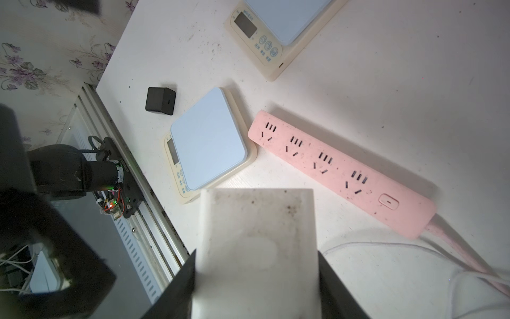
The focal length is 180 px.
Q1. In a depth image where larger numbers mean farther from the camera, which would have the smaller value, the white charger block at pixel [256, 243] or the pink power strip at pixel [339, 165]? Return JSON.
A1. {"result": "the white charger block"}

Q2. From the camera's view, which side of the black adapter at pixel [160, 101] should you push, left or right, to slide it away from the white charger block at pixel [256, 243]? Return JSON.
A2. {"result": "right"}

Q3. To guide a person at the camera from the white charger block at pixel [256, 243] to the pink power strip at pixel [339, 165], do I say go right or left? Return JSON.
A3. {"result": "right"}

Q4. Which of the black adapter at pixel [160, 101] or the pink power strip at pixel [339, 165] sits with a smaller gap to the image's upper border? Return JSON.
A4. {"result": "the black adapter"}

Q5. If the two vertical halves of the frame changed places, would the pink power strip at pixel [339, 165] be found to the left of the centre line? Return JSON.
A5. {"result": "yes"}

